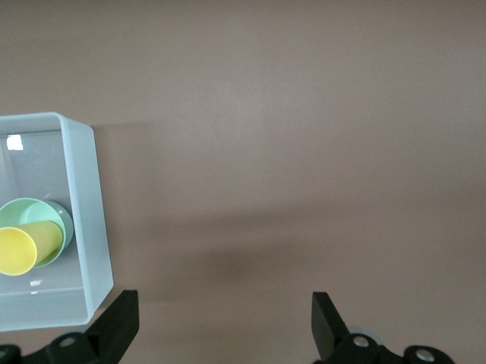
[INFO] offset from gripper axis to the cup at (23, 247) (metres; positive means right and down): (-0.313, 0.051)
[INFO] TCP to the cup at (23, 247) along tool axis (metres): 0.255
